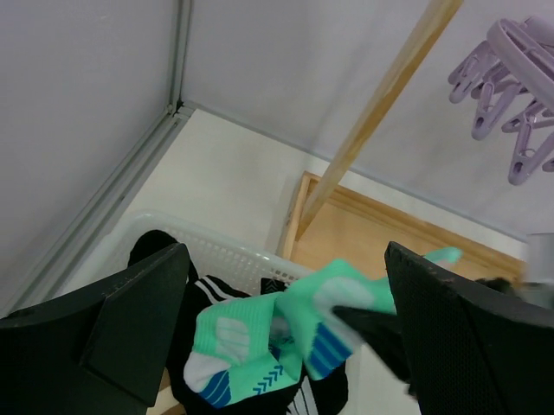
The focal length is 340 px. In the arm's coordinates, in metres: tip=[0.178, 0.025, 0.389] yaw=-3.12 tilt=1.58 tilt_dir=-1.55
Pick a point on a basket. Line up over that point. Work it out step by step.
Basket: at (218, 255)
Where the gripper would land: (195, 395)
Offset right in the picture: about 0.003 m
Offset up in the picture: about 0.177 m
Picture right, in the arm's axes = (cos(yaw), sin(yaw)) = (cos(-3.12), sin(-3.12)) = (-1.000, -0.022)
Picture up, in the arm's axes = (-sin(yaw), cos(yaw)) = (0.022, -1.000)
Move = offset right * picture right + offset up * picture up = 0.003 * (-1.000, -0.022) + 0.177 * (0.022, -1.000) = (0.001, -0.177) m
Target = tip + move = (0.178, 0.025) + (0.001, -0.177) = (0.179, -0.152) m
Length of the move = sqrt(0.001^2 + (-0.177)^2) = 0.177 m
Lined up to begin with (within 0.02 m)? 0.177 >= 0.02, so no
